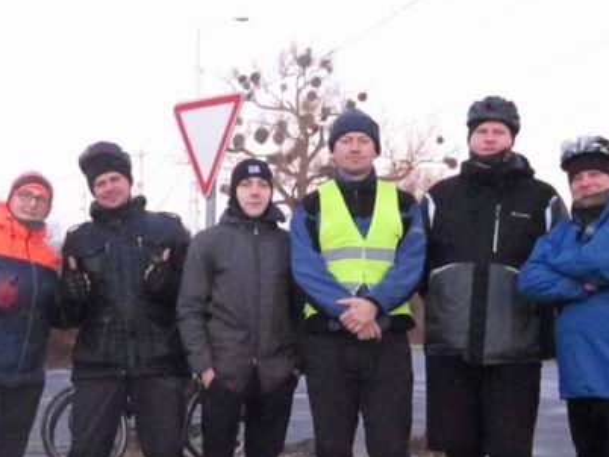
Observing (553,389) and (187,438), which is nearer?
(187,438)

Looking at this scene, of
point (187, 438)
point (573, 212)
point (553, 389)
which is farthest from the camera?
point (553, 389)

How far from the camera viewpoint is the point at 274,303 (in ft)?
18.9

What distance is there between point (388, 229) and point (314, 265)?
0.36 metres

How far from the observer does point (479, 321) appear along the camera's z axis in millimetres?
5417

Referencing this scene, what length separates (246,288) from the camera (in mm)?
5750

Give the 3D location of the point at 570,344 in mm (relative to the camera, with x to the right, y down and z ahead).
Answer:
(1087, 473, 5317)

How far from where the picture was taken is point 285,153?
129 feet

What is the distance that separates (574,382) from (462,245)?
75cm

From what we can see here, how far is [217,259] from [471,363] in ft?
4.01

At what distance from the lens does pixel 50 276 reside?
20.3ft

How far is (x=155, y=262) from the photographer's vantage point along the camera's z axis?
19.6 ft

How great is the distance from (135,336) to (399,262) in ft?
4.23

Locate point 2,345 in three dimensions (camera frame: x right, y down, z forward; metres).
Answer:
(-1.38, 0.54, 5.94)

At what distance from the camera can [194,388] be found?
9.29 m

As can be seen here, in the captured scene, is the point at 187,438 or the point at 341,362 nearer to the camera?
the point at 341,362

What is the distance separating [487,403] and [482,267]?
0.58 m

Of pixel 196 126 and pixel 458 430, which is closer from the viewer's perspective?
pixel 458 430

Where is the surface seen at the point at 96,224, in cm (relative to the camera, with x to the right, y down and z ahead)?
(-98, -2, 616)

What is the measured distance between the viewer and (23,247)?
6.13m

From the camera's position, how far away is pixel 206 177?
969cm

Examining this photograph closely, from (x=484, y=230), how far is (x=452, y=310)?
1.24 ft

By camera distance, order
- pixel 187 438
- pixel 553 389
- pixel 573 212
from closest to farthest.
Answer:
pixel 573 212 → pixel 187 438 → pixel 553 389
